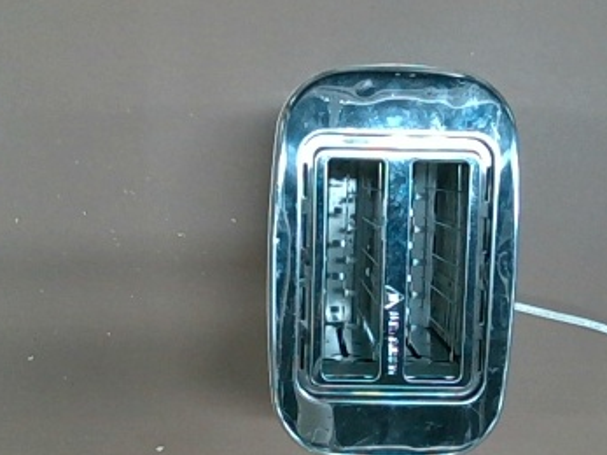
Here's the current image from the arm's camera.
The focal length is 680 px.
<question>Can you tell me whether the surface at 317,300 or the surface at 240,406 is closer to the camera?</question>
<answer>surface at 317,300</answer>
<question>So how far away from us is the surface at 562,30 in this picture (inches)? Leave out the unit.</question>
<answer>23.0</answer>
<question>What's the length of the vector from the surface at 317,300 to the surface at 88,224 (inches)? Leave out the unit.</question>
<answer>10.5</answer>
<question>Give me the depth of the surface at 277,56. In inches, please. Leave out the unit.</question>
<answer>23.1</answer>
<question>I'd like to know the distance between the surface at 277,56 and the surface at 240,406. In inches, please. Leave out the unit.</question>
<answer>12.3</answer>
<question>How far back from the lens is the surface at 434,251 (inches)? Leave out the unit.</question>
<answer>19.5</answer>
